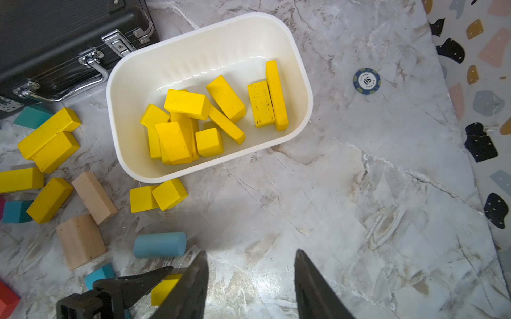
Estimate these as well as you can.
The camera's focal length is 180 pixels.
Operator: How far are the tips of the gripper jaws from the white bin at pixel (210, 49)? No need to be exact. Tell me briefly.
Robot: 262 mm away.
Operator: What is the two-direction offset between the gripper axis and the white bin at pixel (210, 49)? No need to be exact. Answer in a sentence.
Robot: Move 61 mm left and 104 mm up.
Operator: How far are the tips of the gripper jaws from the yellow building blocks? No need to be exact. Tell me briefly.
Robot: 192 mm away.
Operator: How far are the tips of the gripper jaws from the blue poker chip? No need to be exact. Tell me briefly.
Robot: 301 mm away.
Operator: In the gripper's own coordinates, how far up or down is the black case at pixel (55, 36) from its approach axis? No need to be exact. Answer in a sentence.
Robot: It's 118 mm up in the gripper's frame.
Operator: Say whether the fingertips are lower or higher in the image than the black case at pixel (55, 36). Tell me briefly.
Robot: The fingertips are lower in the image.
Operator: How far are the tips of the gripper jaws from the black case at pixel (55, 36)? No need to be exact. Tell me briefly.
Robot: 368 mm away.
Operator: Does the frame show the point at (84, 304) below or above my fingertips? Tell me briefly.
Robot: In the frame, the point at (84, 304) is below the fingertips.
